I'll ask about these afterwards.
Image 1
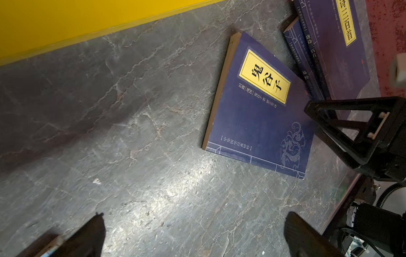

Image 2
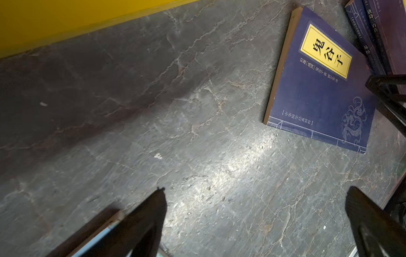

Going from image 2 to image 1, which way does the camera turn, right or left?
Right
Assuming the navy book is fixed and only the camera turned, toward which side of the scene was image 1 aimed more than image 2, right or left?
Right
